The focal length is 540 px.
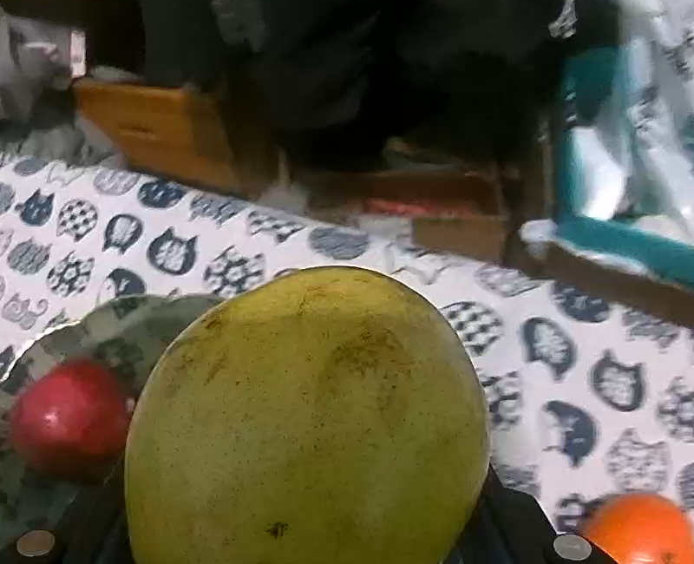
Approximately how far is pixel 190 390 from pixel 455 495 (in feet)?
0.151

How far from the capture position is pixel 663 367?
27.7cm

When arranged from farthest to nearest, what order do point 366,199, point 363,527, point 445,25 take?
1. point 366,199
2. point 445,25
3. point 363,527

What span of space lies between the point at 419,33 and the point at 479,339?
36.1 centimetres

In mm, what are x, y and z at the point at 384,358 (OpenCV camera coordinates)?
(6, 11, 80)

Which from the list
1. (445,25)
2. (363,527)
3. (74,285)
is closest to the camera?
(363,527)

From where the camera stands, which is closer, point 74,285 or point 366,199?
point 74,285

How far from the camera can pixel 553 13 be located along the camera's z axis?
415mm

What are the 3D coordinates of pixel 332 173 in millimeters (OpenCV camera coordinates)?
(-21, -165, 800)

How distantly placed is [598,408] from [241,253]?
0.798 ft

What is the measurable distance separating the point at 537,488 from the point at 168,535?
0.216 m

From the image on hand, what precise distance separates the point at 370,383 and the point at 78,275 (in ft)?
1.152

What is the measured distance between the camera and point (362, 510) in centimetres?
7.1

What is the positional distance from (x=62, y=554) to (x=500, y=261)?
2.048ft

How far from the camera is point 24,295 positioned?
1.181 feet

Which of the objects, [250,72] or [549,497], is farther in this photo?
[250,72]

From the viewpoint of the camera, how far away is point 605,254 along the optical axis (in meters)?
0.399

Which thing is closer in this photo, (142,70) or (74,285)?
(74,285)

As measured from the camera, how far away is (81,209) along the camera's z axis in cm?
39.1

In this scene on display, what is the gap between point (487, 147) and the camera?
0.688m

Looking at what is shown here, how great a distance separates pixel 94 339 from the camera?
0.319 meters

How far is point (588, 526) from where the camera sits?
214 mm

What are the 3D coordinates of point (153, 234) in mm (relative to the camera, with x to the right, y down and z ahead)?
(-138, -35, 366)
